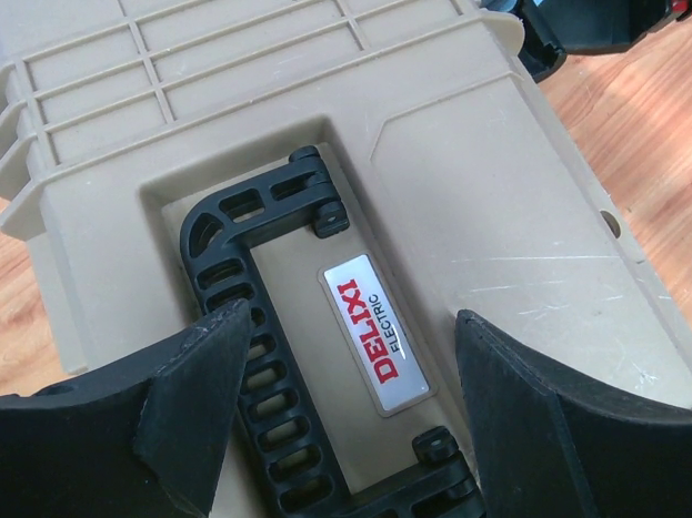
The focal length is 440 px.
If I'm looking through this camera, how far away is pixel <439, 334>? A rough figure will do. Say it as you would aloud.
one hundred fifty-seven millimetres

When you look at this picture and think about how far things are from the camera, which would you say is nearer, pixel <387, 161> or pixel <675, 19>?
pixel <387, 161>

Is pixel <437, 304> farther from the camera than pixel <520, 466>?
yes

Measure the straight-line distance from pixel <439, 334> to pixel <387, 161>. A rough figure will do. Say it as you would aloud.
seventy millimetres

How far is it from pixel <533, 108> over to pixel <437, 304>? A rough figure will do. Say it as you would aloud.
ninety-two millimetres

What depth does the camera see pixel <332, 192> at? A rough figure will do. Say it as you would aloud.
one hundred sixty-six millimetres

